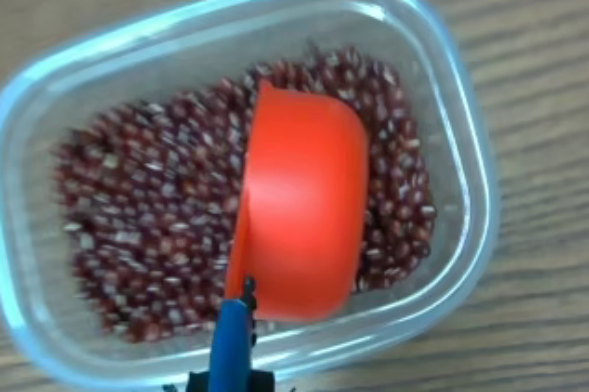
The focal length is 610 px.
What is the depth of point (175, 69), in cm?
21.1
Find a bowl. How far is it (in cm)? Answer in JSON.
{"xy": [166, 52], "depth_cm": 20.3}
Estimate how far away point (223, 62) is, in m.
0.212
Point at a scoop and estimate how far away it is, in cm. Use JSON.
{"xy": [301, 201], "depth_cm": 13.7}
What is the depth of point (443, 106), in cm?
18.3
